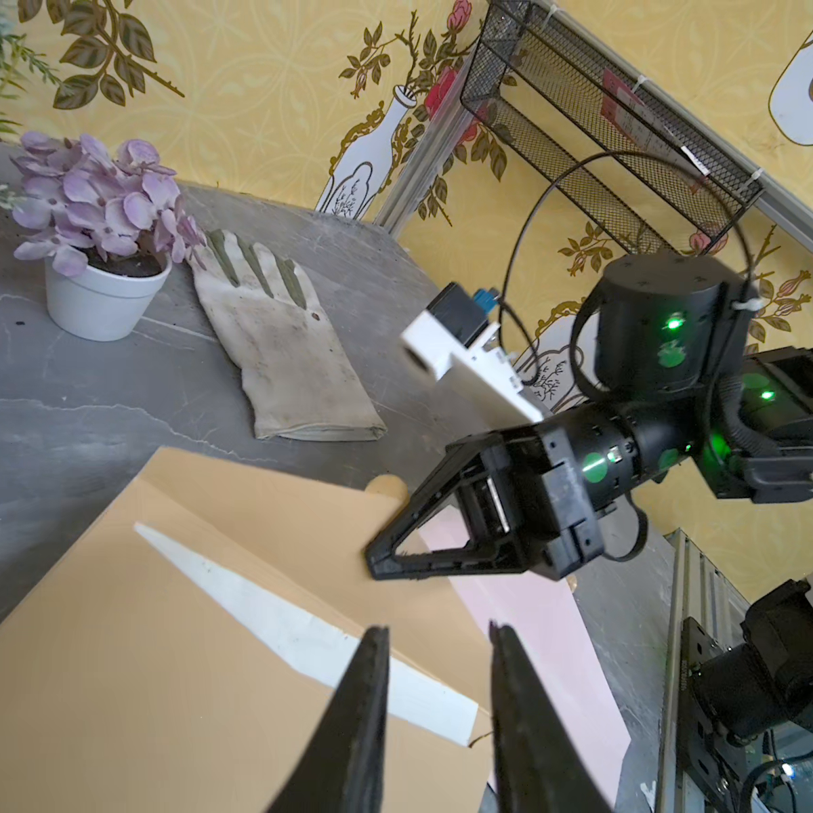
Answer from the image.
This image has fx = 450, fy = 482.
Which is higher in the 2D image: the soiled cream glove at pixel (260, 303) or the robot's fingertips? the soiled cream glove at pixel (260, 303)
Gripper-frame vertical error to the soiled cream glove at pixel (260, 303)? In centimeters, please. down 3.4cm
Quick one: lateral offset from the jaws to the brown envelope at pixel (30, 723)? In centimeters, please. left 15.1cm
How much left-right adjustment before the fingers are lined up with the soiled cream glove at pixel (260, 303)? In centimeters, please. left 16.4cm
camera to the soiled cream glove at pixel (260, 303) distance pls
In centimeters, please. 43.0cm
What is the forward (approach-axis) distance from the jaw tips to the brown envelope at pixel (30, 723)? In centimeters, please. 3.7cm
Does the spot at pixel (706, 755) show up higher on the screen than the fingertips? no
